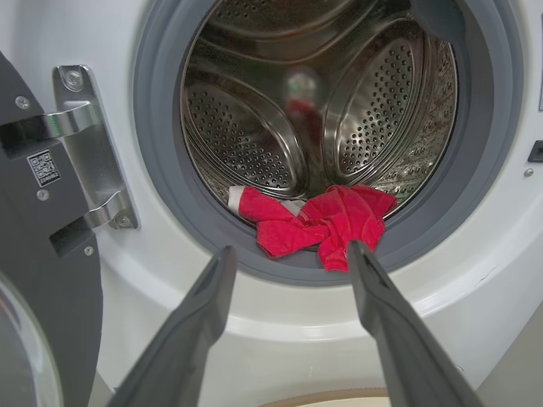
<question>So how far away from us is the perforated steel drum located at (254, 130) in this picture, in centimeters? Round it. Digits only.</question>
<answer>53</answer>
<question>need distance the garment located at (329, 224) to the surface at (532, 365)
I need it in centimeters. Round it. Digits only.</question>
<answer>52</answer>
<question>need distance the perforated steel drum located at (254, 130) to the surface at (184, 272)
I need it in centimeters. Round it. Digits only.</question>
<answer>31</answer>
